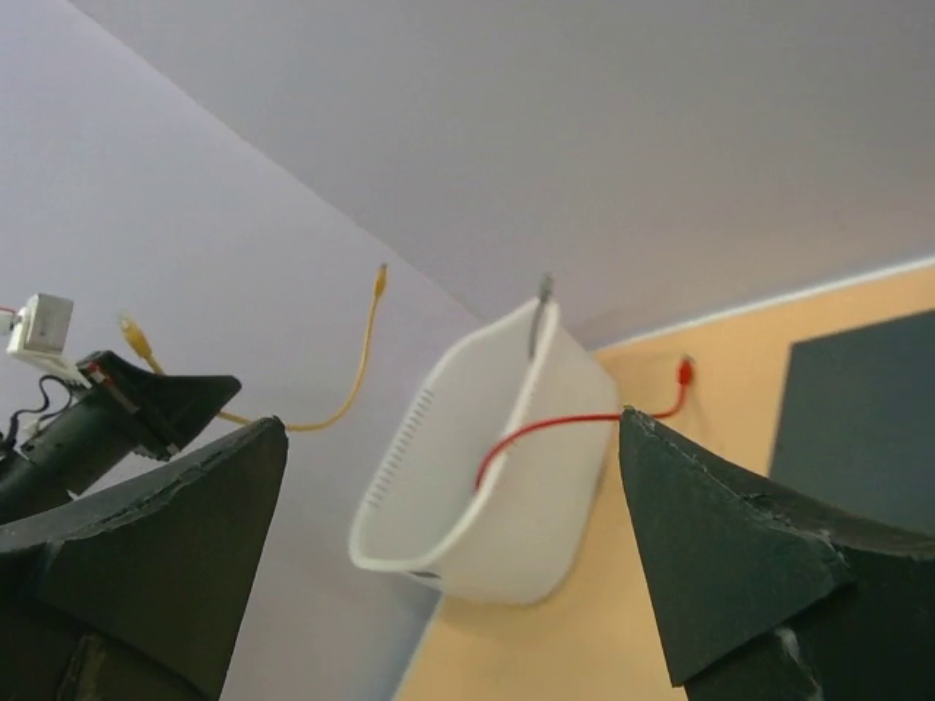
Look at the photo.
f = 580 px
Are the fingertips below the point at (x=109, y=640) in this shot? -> No.
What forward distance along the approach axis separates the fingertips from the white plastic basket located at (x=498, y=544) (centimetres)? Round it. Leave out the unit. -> 12
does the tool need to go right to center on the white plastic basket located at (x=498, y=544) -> Yes.
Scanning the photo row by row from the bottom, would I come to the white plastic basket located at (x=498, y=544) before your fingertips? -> Yes.
